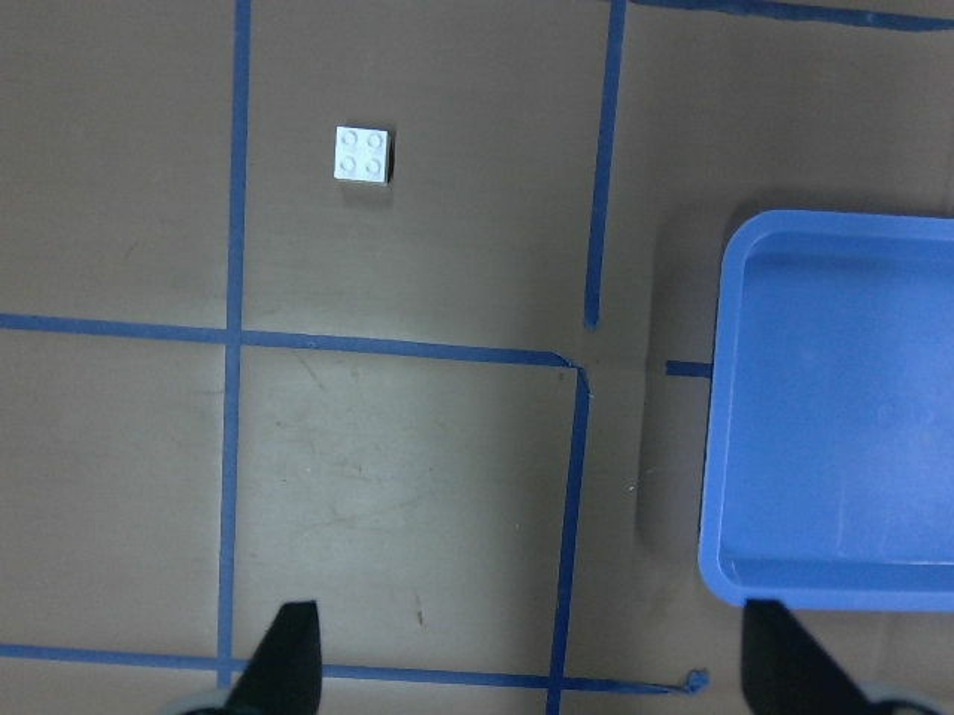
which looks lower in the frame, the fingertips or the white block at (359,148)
The fingertips are lower in the frame.
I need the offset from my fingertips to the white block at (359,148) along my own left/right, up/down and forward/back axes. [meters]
The white block at (359,148) is 0.092 m left, 0.160 m up and 0.301 m forward.
